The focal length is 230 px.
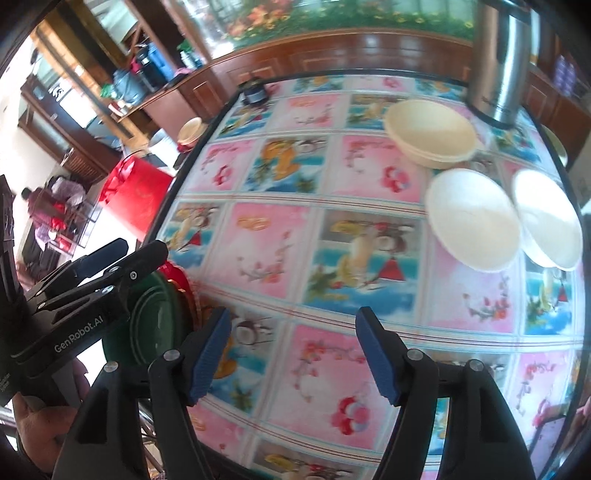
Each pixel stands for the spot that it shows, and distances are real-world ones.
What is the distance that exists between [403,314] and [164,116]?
173.9cm

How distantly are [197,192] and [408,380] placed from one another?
0.416 meters

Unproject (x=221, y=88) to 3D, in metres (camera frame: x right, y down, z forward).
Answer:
(-0.454, -1.019, 1.120)

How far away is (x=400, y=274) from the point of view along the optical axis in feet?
0.753

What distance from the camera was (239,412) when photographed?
0.214 metres

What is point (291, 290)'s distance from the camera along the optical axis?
261 mm

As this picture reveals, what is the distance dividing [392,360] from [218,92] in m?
1.571

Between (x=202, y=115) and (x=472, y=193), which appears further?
(x=202, y=115)

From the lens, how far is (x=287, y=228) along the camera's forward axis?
295mm

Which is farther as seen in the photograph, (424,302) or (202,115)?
(202,115)

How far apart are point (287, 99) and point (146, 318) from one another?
0.510 m

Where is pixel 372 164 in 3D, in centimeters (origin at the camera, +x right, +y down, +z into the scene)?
(11.4, -12.3, 29.5)

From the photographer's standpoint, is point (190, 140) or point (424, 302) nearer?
point (424, 302)

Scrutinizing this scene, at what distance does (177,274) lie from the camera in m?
0.261

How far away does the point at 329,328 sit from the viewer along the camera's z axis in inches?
9.12

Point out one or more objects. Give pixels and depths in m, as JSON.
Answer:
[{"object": "green plate", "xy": [155, 317], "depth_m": 0.280}, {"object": "white bowls", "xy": [472, 221], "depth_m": 0.217}]

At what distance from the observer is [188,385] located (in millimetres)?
64

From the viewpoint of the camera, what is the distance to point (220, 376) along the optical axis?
0.791ft
